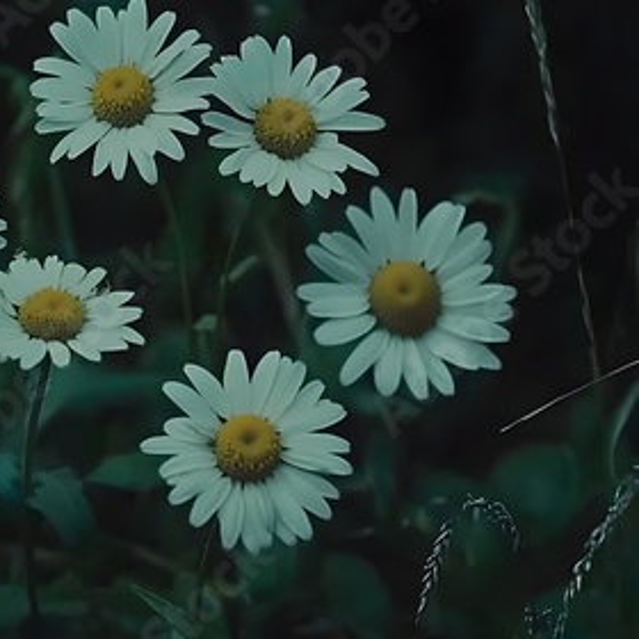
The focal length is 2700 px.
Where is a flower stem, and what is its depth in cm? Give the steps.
Location: (28, 480)
Edges: (30, 615), (46, 357)
Size in the image = sqrt((46 - 30)^2 + (615 - 357)^2) = 258 px
True size: about 5.8 cm
Distance = focal length * true size / size in the image = 2700 * 5.8 / 258 = 60.7 cm
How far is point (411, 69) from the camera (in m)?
0.857
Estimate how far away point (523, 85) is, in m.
0.845
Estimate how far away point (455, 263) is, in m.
0.630
